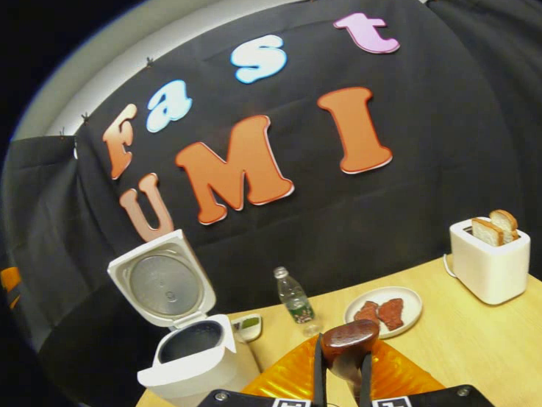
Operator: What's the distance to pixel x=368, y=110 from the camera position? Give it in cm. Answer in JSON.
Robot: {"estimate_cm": 63.4}
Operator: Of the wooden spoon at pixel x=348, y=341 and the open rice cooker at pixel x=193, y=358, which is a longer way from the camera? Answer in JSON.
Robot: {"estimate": "open rice cooker"}
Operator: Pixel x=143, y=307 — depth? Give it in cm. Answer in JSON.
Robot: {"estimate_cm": 50.1}
